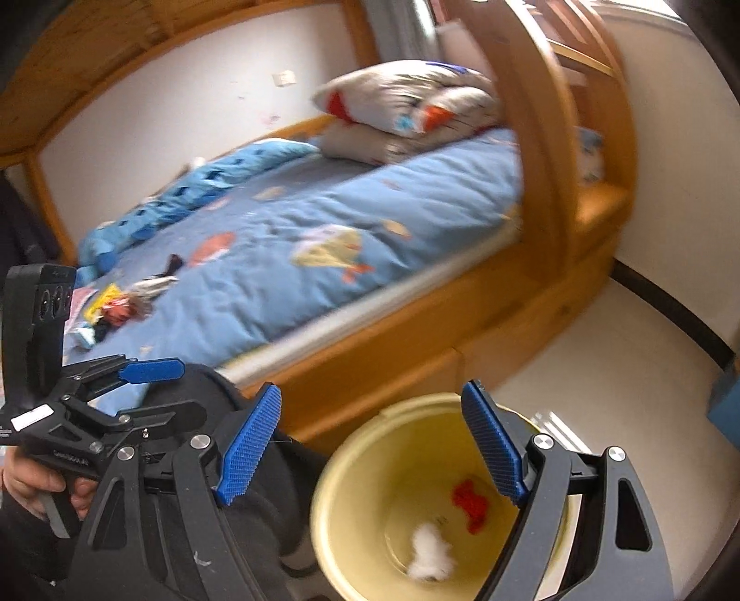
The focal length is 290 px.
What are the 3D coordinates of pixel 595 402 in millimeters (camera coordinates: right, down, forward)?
(528, 215, 478)

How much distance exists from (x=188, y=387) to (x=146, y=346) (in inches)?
8.93

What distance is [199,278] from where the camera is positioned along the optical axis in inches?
17.09

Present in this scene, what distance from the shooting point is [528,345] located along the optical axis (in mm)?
547

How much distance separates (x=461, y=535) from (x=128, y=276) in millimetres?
1204

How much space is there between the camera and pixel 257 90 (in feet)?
3.520

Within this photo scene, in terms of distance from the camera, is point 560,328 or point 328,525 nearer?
point 328,525

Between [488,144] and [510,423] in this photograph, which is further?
[488,144]

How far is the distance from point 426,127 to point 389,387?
0.633m

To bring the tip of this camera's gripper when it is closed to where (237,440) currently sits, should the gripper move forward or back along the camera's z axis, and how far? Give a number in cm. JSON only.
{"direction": "back", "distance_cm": 5.0}

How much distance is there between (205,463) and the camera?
0.068 m

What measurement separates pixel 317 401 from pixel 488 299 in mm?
293

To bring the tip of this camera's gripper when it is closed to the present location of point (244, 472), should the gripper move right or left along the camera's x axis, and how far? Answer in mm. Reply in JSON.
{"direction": "left", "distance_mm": 43}

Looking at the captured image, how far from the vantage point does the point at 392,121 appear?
59.4 centimetres

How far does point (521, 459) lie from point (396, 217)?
15.01 inches

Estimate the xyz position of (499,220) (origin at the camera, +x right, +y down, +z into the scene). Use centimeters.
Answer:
(18.6, -12.8, 36.0)

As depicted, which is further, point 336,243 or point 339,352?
point 336,243

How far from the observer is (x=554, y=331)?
60.2cm

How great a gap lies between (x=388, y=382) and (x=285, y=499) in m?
0.220

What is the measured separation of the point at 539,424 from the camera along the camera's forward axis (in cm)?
49.9

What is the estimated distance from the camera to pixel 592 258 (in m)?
0.527

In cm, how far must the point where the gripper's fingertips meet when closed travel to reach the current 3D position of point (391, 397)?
28.6

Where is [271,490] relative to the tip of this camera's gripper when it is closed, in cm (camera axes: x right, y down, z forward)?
(-9.7, 14.0, 9.7)

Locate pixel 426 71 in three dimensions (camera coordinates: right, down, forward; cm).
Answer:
(15.6, -64.6, 55.1)

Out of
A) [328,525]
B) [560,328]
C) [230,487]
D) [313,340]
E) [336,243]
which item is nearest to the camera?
[230,487]

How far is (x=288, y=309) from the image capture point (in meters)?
0.335

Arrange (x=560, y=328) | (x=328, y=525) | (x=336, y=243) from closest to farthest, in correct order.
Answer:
(x=328, y=525) < (x=336, y=243) < (x=560, y=328)
